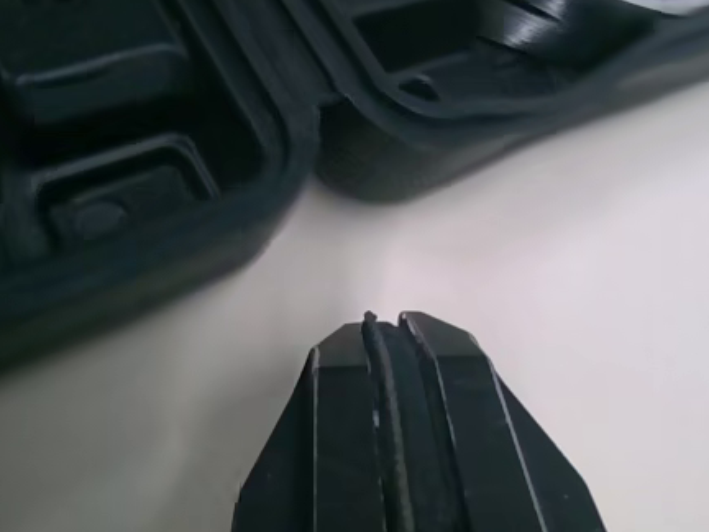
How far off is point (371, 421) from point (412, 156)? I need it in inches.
About 2.2 inches.
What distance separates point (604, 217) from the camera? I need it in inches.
About 6.0 inches.
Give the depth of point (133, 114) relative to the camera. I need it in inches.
About 4.2 inches.
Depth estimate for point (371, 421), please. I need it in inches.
About 2.6 inches.
